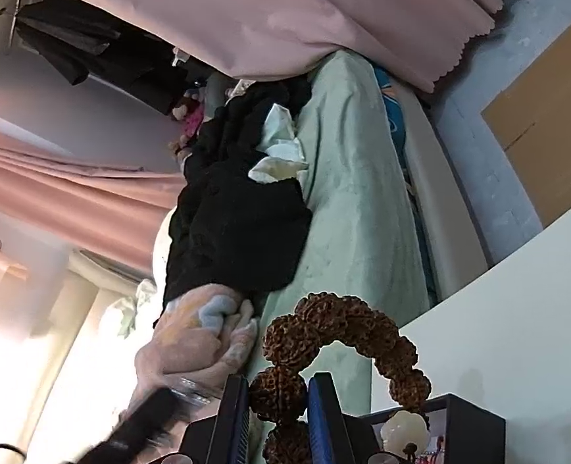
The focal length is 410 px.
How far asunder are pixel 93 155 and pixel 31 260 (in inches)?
32.22

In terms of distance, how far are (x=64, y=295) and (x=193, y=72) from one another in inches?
63.83

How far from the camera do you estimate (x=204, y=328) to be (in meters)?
0.583

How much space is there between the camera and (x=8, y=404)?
5.428ft

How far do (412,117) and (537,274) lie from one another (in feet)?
3.061

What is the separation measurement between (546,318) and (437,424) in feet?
0.318

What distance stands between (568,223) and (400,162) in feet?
2.074

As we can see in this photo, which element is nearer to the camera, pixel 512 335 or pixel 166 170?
pixel 512 335

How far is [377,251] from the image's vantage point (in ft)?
1.627

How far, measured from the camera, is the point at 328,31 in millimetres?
1201

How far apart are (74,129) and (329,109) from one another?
1.734m

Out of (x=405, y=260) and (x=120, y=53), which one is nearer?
(x=405, y=260)

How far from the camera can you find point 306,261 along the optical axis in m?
0.617

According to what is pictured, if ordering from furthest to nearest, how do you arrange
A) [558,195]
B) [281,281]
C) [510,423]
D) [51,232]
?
1. [51,232]
2. [558,195]
3. [281,281]
4. [510,423]

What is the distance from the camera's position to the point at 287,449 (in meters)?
0.110

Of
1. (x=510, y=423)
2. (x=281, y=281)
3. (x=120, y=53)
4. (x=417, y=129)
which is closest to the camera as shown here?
(x=510, y=423)

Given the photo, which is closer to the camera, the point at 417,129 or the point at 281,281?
the point at 281,281

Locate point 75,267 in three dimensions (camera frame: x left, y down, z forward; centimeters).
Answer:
(132.5, 19.5, 232.2)

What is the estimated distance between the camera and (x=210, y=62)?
130.3 centimetres

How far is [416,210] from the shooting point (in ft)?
2.402

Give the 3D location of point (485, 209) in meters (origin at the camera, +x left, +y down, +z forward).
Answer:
(-0.510, -0.069, 0.949)

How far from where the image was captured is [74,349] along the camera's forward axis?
2.007 m

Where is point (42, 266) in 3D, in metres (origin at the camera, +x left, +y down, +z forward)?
(1.526, 0.179, 2.219)
